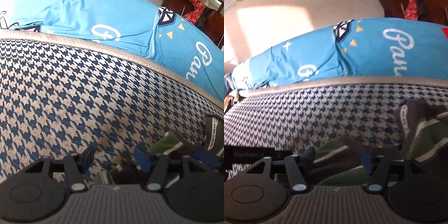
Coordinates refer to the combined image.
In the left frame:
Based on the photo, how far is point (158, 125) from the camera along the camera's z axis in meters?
0.227

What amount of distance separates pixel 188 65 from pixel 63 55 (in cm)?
34.9

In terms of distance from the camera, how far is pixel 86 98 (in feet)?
0.705

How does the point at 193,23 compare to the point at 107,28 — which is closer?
the point at 107,28

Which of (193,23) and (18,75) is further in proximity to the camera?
(193,23)

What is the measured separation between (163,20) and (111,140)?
0.328 metres

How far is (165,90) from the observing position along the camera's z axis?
28.6 cm

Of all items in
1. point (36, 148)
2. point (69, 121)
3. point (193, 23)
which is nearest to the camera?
point (36, 148)

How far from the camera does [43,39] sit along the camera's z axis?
0.270m

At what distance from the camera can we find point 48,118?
17.9 cm

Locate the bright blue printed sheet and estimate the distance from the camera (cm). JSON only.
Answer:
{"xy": [130, 22], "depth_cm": 27.4}

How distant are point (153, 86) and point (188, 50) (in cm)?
17.7

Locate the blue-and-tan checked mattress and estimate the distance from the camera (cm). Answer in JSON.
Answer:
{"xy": [72, 96], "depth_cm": 20.9}

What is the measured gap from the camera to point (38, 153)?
0.487 ft

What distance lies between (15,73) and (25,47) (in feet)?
0.324

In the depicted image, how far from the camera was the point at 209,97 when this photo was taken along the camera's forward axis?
352mm

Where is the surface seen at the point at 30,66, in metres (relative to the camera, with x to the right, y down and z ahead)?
(-0.171, -0.098, 0.217)

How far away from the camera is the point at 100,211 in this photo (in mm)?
42

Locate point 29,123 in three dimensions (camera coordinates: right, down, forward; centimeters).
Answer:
(-12.6, 1.6, 16.4)
